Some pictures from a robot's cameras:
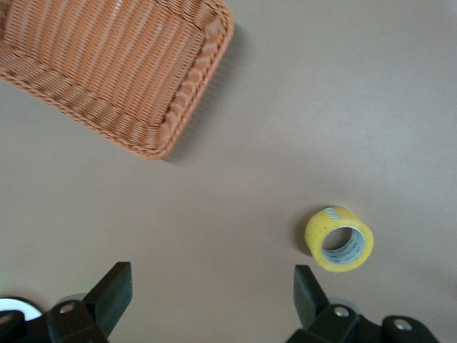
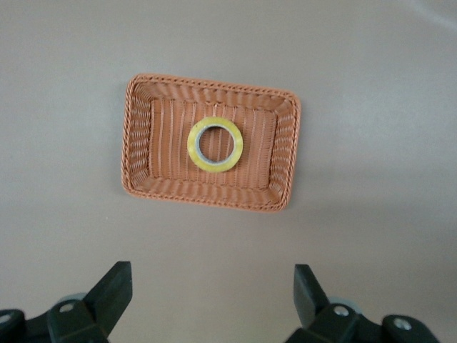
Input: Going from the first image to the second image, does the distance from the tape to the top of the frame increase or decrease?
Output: decrease
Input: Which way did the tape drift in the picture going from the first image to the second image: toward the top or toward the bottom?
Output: toward the top
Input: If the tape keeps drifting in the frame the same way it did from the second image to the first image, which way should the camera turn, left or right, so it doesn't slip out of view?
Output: right
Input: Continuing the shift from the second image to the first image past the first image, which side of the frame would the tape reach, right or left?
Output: right
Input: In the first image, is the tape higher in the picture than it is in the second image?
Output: no
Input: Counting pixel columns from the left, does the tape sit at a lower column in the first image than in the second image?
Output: no
